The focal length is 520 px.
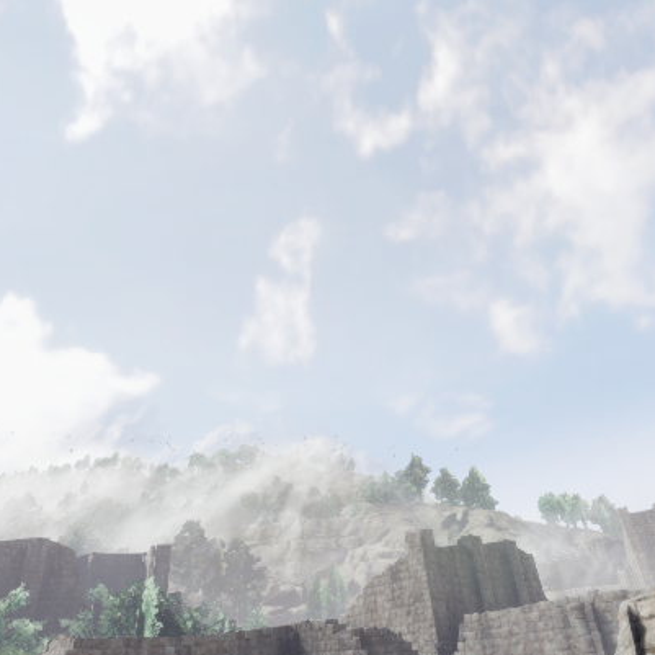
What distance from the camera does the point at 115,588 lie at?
49808mm

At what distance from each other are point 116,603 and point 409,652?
1834cm

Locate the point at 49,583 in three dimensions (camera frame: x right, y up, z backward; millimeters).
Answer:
(-19763, -18491, -39913)

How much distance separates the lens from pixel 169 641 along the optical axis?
22.7 meters

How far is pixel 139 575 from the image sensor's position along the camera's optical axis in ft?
168

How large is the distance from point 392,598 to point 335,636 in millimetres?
11921

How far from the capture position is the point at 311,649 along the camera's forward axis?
24737mm

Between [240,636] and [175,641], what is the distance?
3070 mm

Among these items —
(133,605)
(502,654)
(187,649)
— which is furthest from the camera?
(133,605)

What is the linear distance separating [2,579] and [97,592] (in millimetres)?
9593

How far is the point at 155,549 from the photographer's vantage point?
4814 cm

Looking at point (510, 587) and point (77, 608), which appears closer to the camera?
point (510, 587)

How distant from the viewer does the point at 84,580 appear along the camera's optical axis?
4875 cm

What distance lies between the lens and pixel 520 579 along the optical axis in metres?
37.7

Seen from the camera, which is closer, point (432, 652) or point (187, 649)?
point (187, 649)

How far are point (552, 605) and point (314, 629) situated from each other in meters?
11.6

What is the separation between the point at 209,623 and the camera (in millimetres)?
70766

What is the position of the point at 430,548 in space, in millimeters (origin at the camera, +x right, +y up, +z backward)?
(6690, -13988, -33464)

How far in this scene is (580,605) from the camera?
24042 millimetres

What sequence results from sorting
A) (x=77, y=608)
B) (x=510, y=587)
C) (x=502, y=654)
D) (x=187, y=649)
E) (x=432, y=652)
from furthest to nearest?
(x=77, y=608) → (x=510, y=587) → (x=432, y=652) → (x=502, y=654) → (x=187, y=649)

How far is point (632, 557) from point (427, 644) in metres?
63.3

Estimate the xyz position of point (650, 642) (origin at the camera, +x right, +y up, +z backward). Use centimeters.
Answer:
(616, -598, -984)
